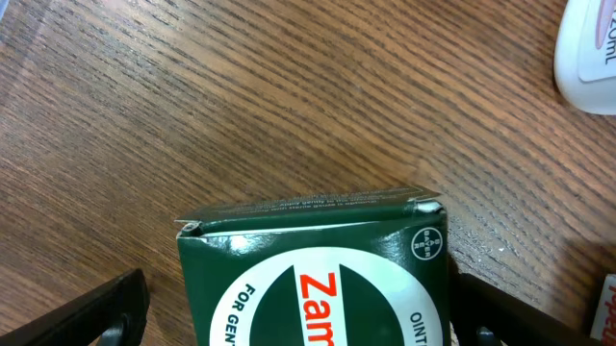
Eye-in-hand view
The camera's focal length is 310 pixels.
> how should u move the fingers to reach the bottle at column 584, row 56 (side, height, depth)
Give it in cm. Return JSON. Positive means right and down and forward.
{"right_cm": 6.7, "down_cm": -6.6, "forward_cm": 0.7}
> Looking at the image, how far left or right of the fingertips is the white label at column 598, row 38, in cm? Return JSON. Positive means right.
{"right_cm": 6.6}
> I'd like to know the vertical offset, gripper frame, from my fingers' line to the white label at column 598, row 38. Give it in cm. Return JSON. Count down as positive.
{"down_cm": -6.9}
